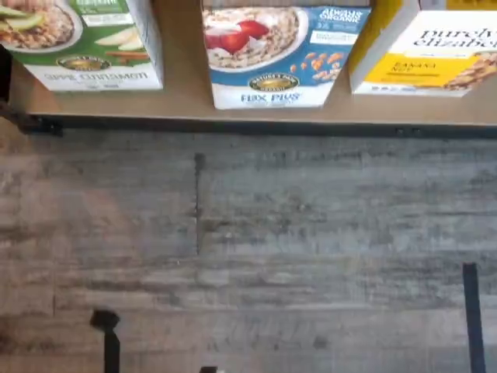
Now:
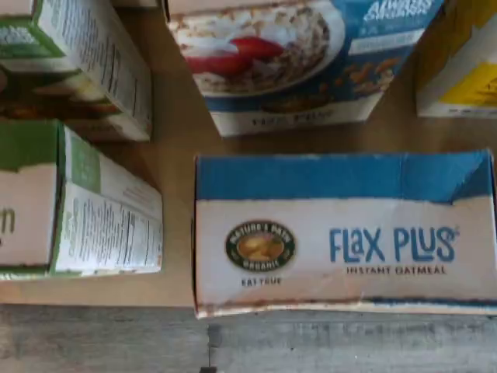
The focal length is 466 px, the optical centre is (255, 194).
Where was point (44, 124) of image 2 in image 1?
out of view
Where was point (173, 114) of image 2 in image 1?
out of view
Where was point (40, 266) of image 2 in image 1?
out of view
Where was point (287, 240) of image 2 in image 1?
out of view
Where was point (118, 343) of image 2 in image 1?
[126, 167]
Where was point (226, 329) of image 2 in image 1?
[209, 157]
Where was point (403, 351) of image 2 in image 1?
[339, 171]
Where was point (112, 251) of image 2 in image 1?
[142, 23]
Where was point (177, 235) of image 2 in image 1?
[174, 67]
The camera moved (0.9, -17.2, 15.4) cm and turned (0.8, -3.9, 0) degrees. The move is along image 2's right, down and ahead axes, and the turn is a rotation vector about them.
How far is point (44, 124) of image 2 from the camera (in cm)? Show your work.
Match in image 1: out of view, so can't triangulate
Depth ~ 20.1 cm
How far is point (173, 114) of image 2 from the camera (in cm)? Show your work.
Match in image 1: out of view, so can't triangulate
Depth ~ 40.7 cm
